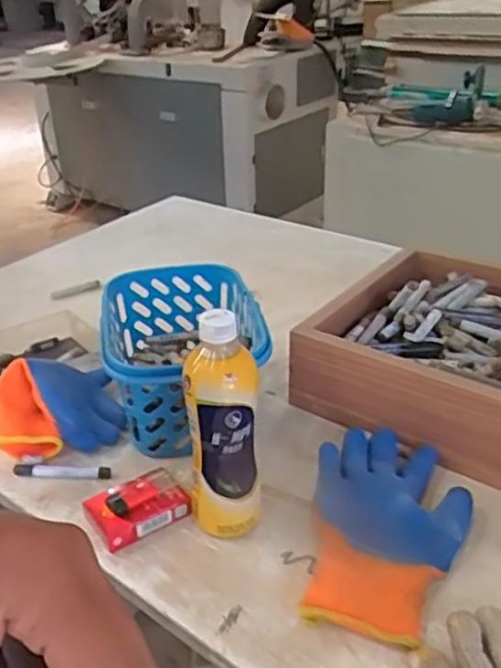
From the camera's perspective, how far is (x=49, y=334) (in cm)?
91.8

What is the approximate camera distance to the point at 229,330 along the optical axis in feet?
1.755

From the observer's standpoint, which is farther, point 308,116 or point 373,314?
point 308,116

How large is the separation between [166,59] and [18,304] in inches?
74.65

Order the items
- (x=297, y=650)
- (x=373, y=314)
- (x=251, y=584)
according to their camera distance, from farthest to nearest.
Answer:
(x=373, y=314)
(x=251, y=584)
(x=297, y=650)

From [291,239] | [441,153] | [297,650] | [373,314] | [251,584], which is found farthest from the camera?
[441,153]

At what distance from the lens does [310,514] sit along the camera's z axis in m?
0.641

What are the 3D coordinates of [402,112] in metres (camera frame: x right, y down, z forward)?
(0.458, -0.673, 2.128)

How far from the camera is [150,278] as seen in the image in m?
0.829

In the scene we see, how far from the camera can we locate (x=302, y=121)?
2769 mm

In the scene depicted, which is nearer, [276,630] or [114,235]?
[276,630]

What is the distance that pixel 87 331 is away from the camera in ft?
2.960

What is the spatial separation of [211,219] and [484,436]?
80.9 centimetres

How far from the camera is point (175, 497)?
0.641 m

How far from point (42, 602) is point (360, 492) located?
49.2 centimetres

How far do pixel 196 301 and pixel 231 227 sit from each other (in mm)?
476

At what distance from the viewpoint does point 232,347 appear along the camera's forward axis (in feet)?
1.784

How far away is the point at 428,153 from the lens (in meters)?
2.080

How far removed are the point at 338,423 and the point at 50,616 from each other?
0.598 meters

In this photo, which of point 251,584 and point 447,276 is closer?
point 251,584

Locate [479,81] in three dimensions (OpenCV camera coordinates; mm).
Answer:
(674, -749, 2100)

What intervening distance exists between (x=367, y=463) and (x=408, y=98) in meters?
1.791

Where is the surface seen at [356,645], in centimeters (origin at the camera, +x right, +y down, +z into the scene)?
(8.1, 24.2, 53.0)
